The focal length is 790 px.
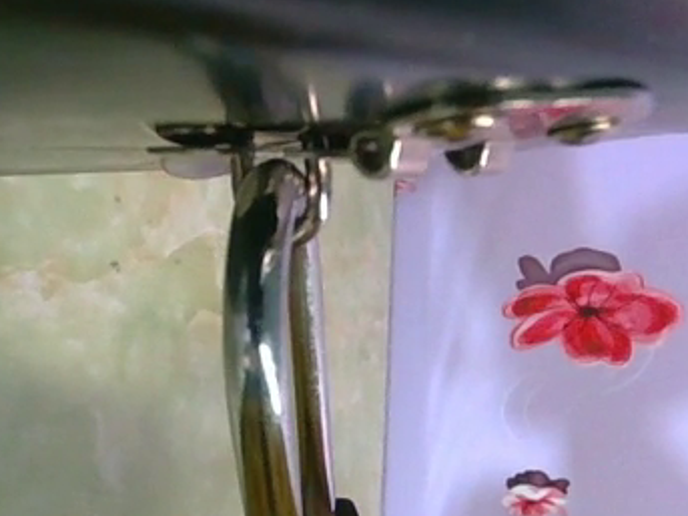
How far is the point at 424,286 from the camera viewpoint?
2.046 feet

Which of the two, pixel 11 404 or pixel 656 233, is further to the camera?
pixel 656 233

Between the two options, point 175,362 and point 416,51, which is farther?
point 175,362

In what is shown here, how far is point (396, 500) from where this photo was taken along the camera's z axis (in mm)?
579

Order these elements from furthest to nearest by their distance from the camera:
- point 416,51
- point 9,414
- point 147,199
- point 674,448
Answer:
point 674,448
point 147,199
point 9,414
point 416,51

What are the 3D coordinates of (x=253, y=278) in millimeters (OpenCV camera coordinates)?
(-7, 2, 64)

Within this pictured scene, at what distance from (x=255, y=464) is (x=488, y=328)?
0.549 m

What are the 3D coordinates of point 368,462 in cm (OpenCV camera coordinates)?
(1.4, 12.7, 48.4)

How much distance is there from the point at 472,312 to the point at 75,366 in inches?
17.34

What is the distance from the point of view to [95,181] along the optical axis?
0.699 feet

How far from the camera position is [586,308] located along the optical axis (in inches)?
23.10

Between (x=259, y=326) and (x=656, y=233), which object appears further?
(x=656, y=233)

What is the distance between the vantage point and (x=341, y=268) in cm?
44.2

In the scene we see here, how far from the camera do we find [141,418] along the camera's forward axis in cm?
23.0

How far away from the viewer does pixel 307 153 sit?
0.068m

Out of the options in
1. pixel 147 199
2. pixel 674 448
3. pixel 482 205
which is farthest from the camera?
pixel 482 205

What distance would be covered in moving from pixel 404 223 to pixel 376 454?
0.211m

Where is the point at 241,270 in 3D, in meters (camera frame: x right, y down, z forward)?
(-0.008, 0.001, 0.064)

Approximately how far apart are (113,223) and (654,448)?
0.451 metres

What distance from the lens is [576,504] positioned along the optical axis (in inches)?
21.60

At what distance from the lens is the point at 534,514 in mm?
553

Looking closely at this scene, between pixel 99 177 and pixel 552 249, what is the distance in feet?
1.481

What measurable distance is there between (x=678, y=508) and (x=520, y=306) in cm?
17.5
